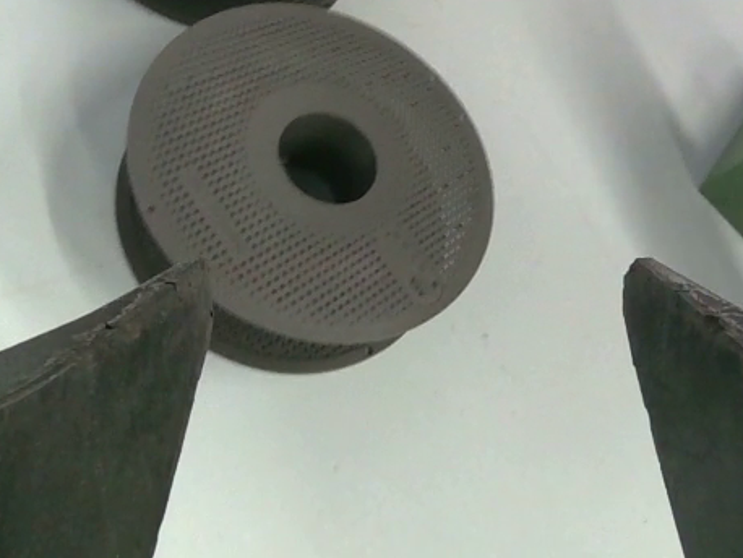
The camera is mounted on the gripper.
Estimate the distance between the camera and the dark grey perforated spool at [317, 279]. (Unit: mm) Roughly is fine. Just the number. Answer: 332
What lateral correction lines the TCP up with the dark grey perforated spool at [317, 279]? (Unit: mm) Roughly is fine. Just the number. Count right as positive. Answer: -50
